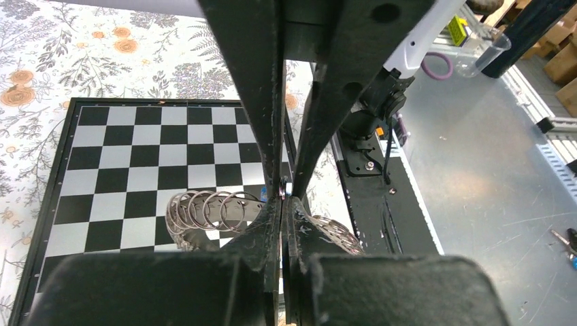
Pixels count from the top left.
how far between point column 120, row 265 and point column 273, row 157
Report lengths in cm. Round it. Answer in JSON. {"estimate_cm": 10}
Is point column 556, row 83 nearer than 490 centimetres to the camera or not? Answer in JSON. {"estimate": true}
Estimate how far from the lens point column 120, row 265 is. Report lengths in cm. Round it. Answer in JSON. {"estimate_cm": 3}
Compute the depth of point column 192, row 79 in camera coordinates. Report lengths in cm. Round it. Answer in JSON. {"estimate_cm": 51}
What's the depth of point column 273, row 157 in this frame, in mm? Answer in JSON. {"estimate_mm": 131}
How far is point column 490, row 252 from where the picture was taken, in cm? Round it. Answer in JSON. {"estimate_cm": 45}
